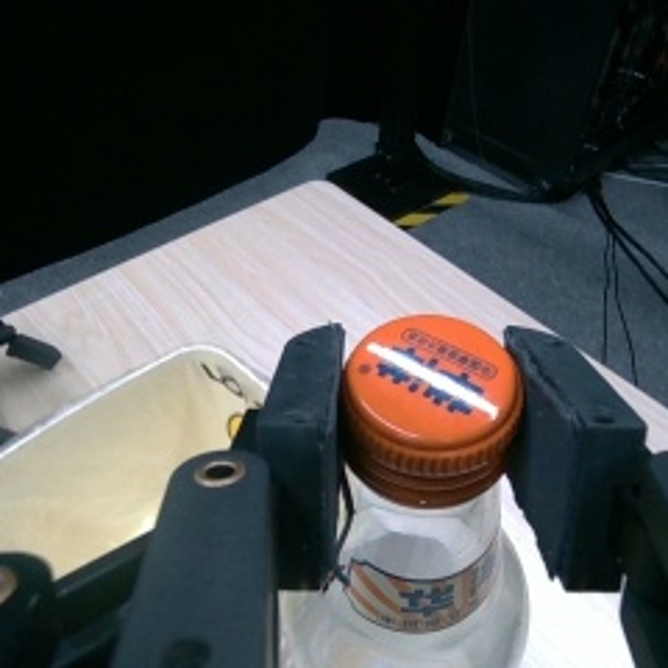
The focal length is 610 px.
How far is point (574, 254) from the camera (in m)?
1.700
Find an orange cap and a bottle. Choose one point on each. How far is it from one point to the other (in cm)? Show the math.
Orange cap: pixel (432, 379), depth ≈ 8.9 cm
Bottle: pixel (424, 605), depth ≈ 9.6 cm
Difference across the image ≈ 3.7 cm
Depth difference = 9.6 - 8.9 = 0.7 cm
Straight-line distance = sqrt(difference across the image^2 + depth difference^2) = sqrt(3.7^2 + 0.7^2) = 3.8 cm
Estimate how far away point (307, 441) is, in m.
0.072
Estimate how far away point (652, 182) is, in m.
1.968
